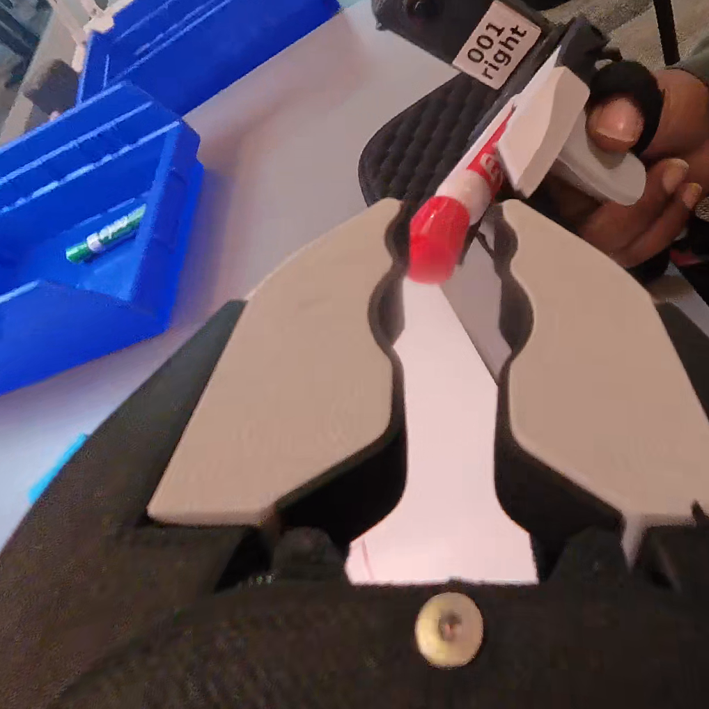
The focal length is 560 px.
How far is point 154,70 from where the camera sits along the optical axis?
0.597 meters

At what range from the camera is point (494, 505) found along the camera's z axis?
279mm

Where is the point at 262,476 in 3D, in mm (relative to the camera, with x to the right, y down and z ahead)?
(-10, 13, 74)

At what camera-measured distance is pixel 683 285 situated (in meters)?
0.262

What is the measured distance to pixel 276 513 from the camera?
70 millimetres

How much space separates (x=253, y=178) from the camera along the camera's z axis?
1.682ft

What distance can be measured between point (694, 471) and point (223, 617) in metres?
0.053

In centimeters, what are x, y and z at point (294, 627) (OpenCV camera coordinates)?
(-0.4, 2.3, 5.7)

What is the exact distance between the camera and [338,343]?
0.089m

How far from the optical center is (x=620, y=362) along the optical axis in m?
0.079

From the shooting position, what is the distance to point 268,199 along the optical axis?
19.09 inches

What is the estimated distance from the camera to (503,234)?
0.110m

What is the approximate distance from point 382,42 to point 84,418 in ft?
1.339

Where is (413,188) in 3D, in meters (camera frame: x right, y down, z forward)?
(0.041, -0.115, 0.364)
